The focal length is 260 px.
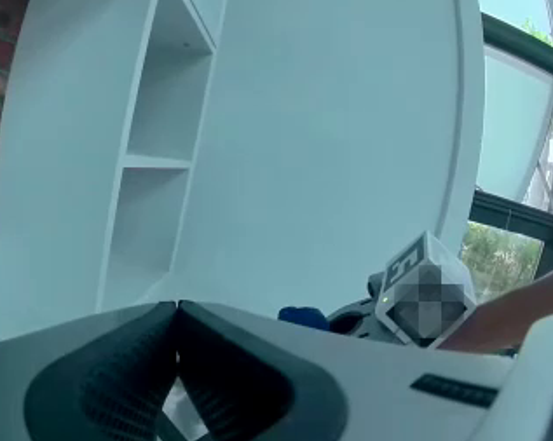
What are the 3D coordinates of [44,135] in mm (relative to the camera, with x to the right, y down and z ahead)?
(-277, -99, 225)

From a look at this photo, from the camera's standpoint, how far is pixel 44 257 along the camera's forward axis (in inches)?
10.13

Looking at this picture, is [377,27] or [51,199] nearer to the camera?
[51,199]

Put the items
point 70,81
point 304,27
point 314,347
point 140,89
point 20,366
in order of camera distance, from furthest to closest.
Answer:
point 304,27 → point 140,89 → point 70,81 → point 314,347 → point 20,366

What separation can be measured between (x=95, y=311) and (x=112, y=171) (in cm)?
18.1

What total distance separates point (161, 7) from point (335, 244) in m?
0.796

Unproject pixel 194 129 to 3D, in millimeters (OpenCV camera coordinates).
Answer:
(-155, -180, 485)

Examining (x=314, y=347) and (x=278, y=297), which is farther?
(x=278, y=297)

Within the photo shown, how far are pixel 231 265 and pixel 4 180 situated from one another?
0.734 metres

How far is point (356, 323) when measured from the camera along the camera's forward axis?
0.318m

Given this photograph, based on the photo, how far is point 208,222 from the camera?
0.875 meters

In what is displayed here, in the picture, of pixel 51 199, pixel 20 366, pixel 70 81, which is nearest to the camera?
pixel 20 366

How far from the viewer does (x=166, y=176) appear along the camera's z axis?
504 millimetres

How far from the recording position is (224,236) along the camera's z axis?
34.79 inches

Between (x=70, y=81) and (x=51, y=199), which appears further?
(x=51, y=199)

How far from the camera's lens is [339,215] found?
0.870 metres

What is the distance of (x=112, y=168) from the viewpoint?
0.790 ft

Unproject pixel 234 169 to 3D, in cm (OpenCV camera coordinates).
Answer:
(-12.9, -16.1, 83.8)

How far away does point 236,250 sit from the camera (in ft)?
2.929

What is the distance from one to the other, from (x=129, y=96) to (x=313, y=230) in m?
0.722

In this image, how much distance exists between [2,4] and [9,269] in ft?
1.493

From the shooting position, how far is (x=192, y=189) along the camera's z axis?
2.797ft

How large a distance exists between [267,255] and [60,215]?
697 mm
